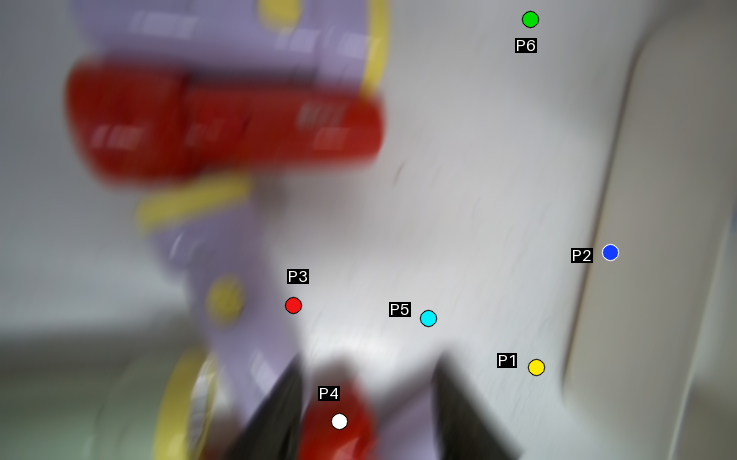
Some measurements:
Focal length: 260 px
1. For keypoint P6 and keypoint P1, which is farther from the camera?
That would be keypoint P1.
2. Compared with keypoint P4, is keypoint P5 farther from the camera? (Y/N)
Y
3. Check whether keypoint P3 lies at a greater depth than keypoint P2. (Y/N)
N
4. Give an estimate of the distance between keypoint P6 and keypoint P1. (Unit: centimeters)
About 26.8 cm.
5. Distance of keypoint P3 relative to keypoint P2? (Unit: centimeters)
They're about 25.7 cm apart.
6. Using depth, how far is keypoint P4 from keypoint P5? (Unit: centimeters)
Approximately 8.5 cm.
